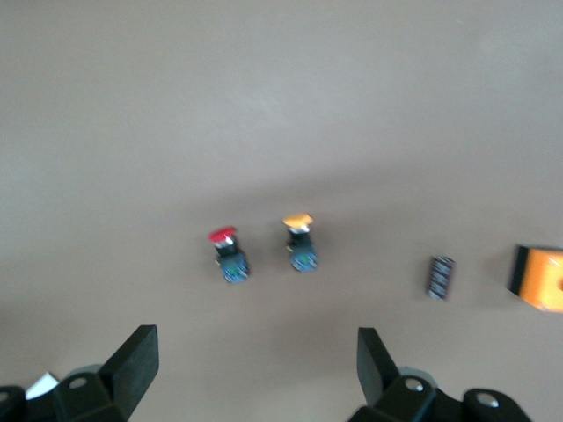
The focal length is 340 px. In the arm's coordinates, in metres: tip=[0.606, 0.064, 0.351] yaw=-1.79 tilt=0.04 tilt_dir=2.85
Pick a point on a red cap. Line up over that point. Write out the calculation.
Red cap: pixel (223, 233)
Spot straight below the gripper: (274, 215)
Gap right in the picture: about -0.075 m
Gap up in the picture: about -0.023 m
Picture right, in the arm's axes = (cos(yaw), sin(yaw)) = (cos(-1.79), sin(-1.79)) = (-0.217, -0.976)
Picture up, in the arm's axes = (-sin(yaw), cos(yaw)) = (0.976, -0.217)
Move = gap right * picture right + gap up * picture up = -0.075 * (-0.217, -0.976) + (-0.023) * (0.976, -0.217) = (-0.006, 0.078) m
Goal = tip + move = (0.606, 0.064) + (-0.006, 0.078) = (0.600, 0.142) m
Distance to move = sqrt((-0.006)^2 + 0.078^2) = 0.078 m
Lined up already (within 0.02 m)? 0.078 >= 0.02, so no
